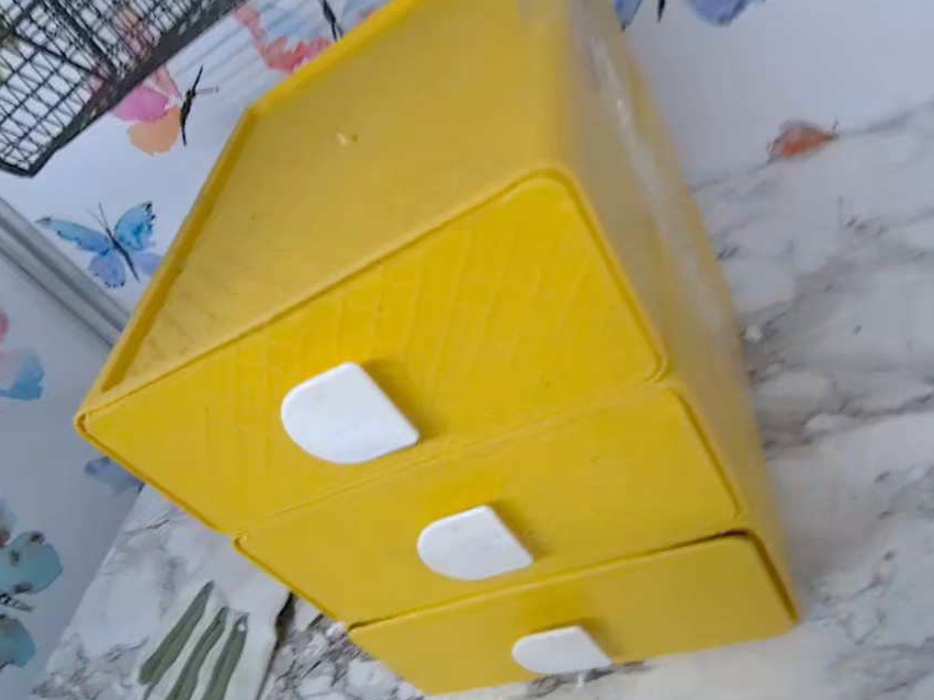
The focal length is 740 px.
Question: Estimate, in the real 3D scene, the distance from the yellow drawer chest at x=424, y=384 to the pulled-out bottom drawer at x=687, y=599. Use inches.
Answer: 5.7 inches

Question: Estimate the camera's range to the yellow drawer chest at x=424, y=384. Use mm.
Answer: 217 millimeters

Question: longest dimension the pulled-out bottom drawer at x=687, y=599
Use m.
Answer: 0.178 meters

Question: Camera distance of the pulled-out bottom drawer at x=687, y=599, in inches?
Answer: 11.4 inches

